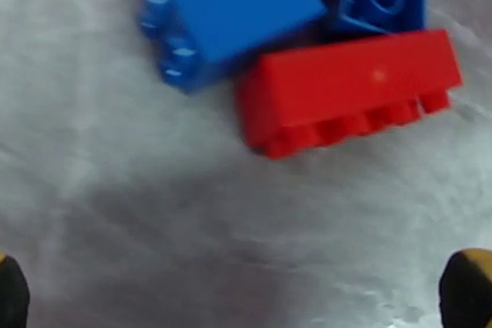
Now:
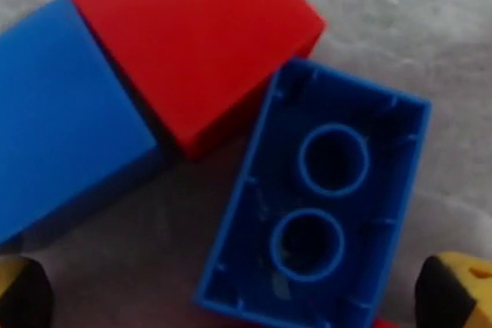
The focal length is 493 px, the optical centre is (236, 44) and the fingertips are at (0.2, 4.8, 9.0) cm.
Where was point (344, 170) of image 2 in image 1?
out of view
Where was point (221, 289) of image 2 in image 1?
[352, 13]
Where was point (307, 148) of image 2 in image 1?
out of view
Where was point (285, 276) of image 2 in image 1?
[378, 10]
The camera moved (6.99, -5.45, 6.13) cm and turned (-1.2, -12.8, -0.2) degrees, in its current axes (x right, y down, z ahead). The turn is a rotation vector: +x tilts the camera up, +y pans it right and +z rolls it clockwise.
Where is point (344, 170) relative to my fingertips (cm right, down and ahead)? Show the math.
Same point in image 1: out of view, so can't triangulate
Depth by eye ≈ 8.9 cm
Right of the camera = (x - centre x) * depth / focal length = (344 - 236) * 8.9 / 493 = 1.9 cm
Down from the camera = (y - centre y) * depth / focal length = (170 - 44) * 8.9 / 493 = 2.3 cm
Offset = (right, down, depth) - fingertips = (1.9, 2.3, 8.9) - (0.2, 4.8, 9.0) = (1.7, -2.5, -0.1) cm
Would the fingertips close on that exact spot? no
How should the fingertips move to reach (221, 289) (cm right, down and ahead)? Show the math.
Same point in image 1: (352, 13)
Lens distortion: too large to triangulate
Depth by eye ≈ 7.7 cm
Right of the camera ≈ -0.3 cm
Down from the camera ≈ 4.2 cm
Offset = (right, down, depth) - fingertips = (-0.3, 4.2, 7.7) - (0.2, 4.8, 9.0) = (-0.5, -0.6, -1.3) cm
Would the fingertips close on that exact spot? maybe
